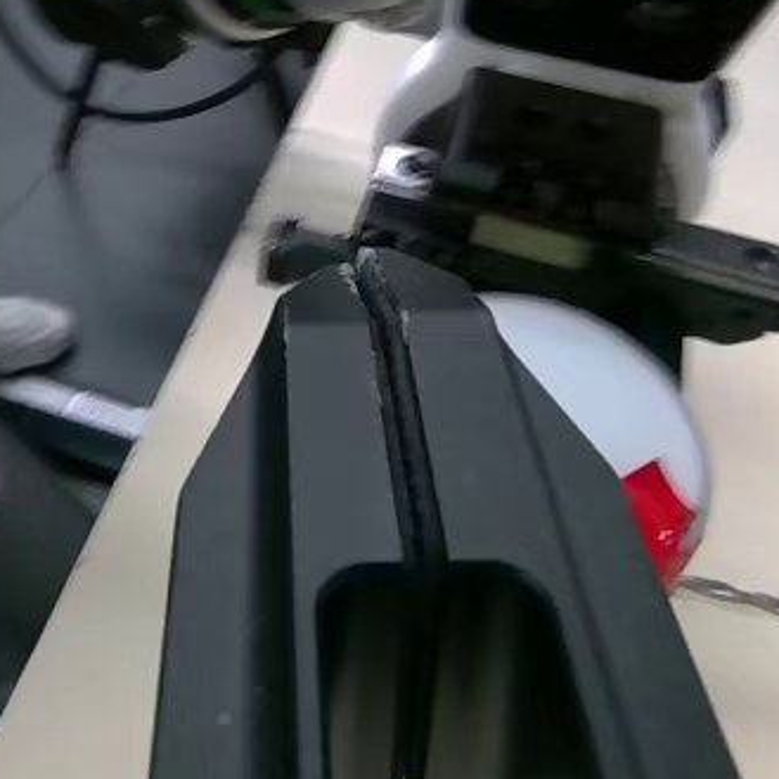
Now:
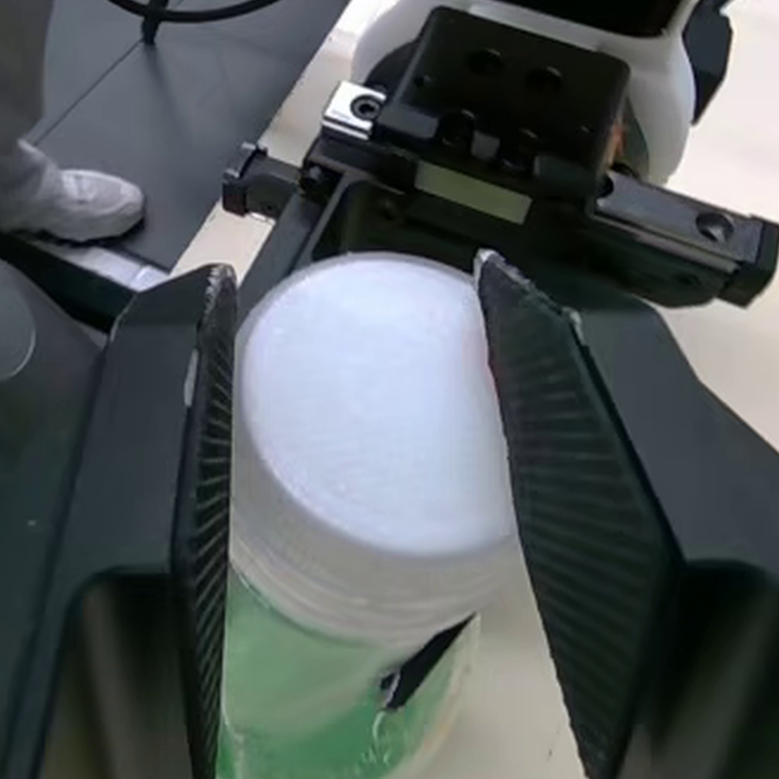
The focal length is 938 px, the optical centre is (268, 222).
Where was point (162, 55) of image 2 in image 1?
[77, 178]
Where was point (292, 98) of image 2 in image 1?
[259, 203]
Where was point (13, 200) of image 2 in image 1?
out of view
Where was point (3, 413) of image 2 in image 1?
out of view
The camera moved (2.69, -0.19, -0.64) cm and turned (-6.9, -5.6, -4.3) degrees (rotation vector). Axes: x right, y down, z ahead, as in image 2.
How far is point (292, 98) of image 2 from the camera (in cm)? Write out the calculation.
Same point in image 1: (259, 203)
Lens distortion: small
Corrected for the turn = (259, 203) rotated by (6.9, 5.6, 4.3) degrees = (357, 92)
Disparity in x = 357 - 292 = 65 px
Pixels from centre = 357 - 268 = 89 px
Depth = (focal length × move right - pixels from centre × move ahead) / disparity = (938 × 2.69 - 89 × (-0.64)) / 65 = (2523.22 - (-56.96)) / 65 = 2580.18 / 65 = 39.7 cm
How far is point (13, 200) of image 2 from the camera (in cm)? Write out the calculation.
Same point in image 1: out of view, so can't triangulate
Depth ≈ 114.9 cm
